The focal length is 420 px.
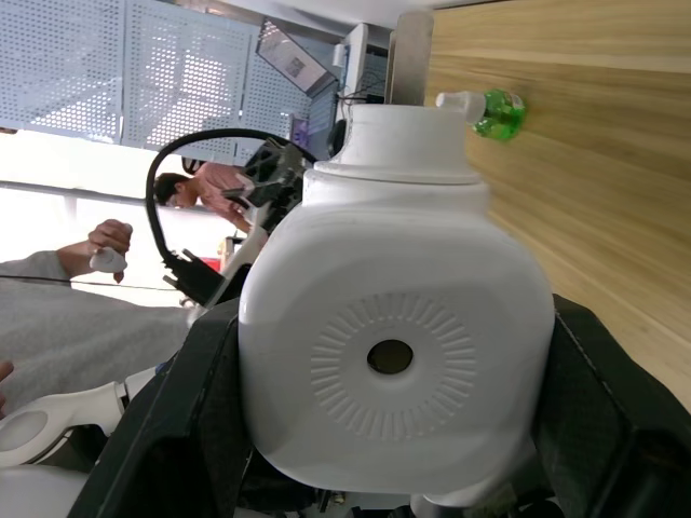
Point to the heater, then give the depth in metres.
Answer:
(390,356), 0.078 metres

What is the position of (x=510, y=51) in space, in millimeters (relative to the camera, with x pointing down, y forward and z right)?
(-208, 411, 164)

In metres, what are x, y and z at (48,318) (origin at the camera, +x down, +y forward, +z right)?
(0.106, 0.767, -0.547)

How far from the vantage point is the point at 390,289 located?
7.0cm

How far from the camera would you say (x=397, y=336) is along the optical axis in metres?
0.074

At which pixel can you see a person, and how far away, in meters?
[64, 313], 0.789 meters

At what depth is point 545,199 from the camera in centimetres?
35.1

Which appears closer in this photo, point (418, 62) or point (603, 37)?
point (418, 62)

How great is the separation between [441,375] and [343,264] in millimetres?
27

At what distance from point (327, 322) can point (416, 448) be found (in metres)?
0.031

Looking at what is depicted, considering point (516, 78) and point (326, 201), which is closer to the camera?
point (326, 201)

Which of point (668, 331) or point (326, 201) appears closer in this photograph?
point (326, 201)

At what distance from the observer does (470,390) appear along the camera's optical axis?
0.249ft

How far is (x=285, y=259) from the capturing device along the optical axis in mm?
70

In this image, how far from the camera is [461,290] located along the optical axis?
2.76 inches

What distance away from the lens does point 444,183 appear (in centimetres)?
7.3

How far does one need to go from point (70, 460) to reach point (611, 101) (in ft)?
1.674

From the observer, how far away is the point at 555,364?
7.5 centimetres

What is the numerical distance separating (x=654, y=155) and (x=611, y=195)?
3.7 centimetres
